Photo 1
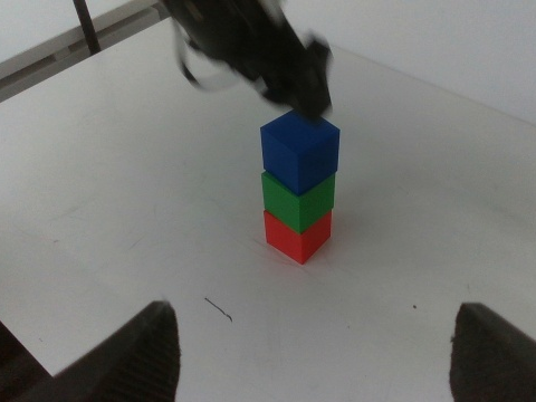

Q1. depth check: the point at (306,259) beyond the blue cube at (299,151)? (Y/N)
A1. Y

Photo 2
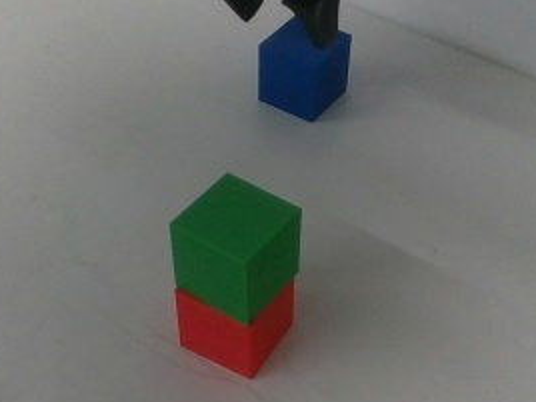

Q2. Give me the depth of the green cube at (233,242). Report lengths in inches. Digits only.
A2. 17.9

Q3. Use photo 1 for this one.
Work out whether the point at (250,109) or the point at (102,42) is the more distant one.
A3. point at (102,42)

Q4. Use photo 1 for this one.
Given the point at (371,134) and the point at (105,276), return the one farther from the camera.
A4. point at (371,134)

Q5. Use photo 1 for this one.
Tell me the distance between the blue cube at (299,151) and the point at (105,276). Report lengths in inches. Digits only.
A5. 9.8

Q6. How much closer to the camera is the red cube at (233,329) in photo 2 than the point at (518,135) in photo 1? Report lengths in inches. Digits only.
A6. 6.3

